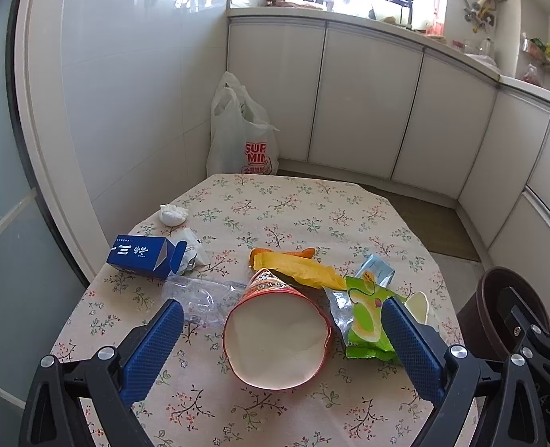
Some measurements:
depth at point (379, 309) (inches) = 11.3
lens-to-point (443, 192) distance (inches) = 40.5
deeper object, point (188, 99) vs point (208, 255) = point (188, 99)
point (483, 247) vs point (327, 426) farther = point (483, 247)
